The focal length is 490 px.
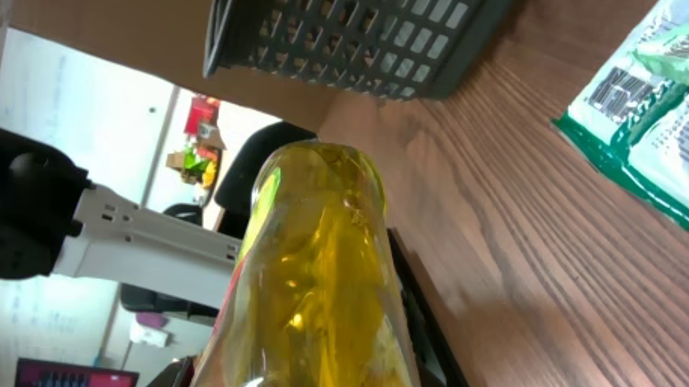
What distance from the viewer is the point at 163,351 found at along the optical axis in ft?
10.834

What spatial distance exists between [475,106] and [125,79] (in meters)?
2.257

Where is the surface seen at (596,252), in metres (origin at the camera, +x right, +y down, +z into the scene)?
(0.182, 0.043, 0.372)

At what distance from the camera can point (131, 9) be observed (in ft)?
2.716

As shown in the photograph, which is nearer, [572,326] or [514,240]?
[572,326]

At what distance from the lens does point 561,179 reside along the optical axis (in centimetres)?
41.7

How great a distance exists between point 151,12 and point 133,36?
5.5 cm

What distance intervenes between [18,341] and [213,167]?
6.016 ft

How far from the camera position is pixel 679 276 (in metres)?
0.316

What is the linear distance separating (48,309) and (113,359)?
604 mm

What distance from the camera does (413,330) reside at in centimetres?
50.3

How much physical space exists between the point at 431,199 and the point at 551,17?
0.217 m

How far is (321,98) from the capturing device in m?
0.940

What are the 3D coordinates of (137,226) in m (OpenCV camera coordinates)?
(-0.164, 0.026, 0.374)

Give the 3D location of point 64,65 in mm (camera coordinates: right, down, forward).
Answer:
(-1350, -619, 2240)

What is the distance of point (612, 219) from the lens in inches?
14.43

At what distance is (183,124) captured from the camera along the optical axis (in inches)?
101.60

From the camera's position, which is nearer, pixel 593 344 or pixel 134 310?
pixel 593 344

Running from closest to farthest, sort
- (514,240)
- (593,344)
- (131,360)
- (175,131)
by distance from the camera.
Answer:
1. (593,344)
2. (514,240)
3. (175,131)
4. (131,360)

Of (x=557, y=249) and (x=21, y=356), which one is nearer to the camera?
(x=557, y=249)

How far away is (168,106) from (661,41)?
2.495 m

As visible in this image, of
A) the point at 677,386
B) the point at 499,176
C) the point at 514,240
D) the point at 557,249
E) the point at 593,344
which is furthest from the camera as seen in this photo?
the point at 499,176

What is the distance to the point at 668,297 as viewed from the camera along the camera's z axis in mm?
318
